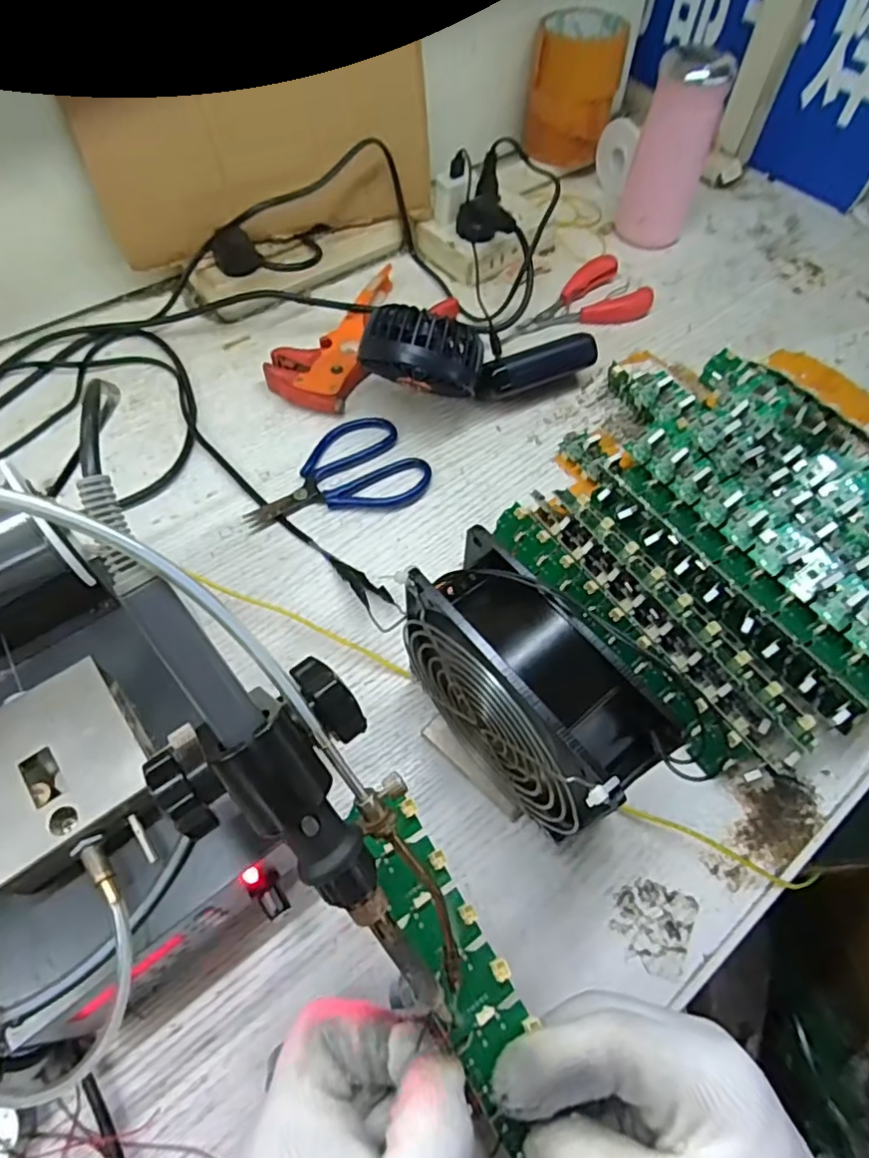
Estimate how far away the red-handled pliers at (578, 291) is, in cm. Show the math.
Edges: (516, 326), (651, 310)
Real span parallel to the image plane ≈ 11.9 cm
Span in pixels = √((651 - 516)² + (326 - 310)²) = 136 px
Focal length ≈ 610 px
Distance = focal length · real span / span in pixels = 610 · 11.9 / 136 = 53.4 cm
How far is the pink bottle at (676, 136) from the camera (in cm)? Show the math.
Edges: (705, 47), (643, 249)
Real span parallel to the image plane ≈ 19.2 cm
Span in pixels = √((705 - 643)² + (249 - 47)²) = 211 px
Distance = focal length · real span / span in pixels = 610 · 19.2 / 211 = 55.5 cm
